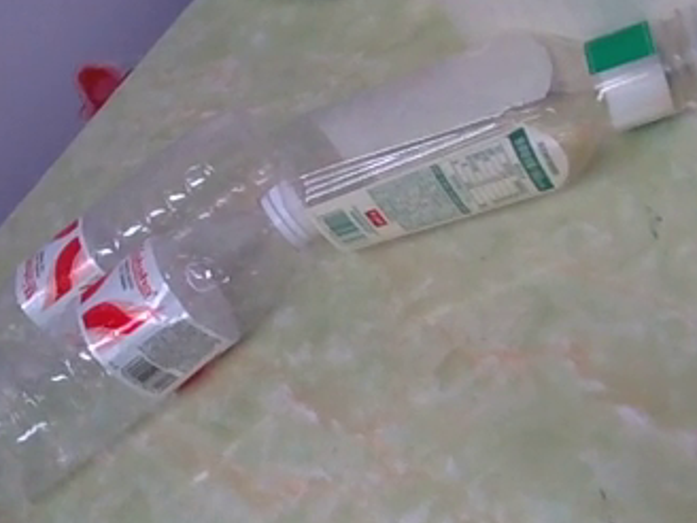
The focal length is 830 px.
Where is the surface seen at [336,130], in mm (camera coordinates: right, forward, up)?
(-5, 391, 60)

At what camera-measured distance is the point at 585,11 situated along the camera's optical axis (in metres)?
0.35

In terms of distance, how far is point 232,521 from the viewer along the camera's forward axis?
369mm

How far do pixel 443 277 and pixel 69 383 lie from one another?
185 mm

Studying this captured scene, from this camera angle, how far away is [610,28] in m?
0.36

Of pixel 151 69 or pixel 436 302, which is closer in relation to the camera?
pixel 436 302

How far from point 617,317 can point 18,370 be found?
29.2cm

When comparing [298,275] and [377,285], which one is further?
[298,275]

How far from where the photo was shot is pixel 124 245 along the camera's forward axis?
0.44 meters

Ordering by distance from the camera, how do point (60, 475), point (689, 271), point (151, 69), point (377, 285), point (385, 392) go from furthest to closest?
point (151, 69) > point (60, 475) > point (377, 285) > point (385, 392) > point (689, 271)

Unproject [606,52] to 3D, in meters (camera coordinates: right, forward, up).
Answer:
(0.107, 0.337, 0.087)

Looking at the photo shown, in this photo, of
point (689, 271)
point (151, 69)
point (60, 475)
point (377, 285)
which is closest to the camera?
point (689, 271)

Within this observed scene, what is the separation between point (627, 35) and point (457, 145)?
3.29 inches

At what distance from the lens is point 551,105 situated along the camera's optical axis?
0.35 m

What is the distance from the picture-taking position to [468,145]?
345mm

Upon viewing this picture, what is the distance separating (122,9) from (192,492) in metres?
0.50

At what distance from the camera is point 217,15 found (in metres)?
0.67

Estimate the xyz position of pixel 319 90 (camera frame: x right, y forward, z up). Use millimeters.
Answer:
(-17, 529, 107)

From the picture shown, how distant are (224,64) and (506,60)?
0.987 feet

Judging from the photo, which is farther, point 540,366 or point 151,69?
point 151,69

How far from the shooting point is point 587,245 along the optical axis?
1.136 ft

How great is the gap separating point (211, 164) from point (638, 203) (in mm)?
220

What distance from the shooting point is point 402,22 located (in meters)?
0.52
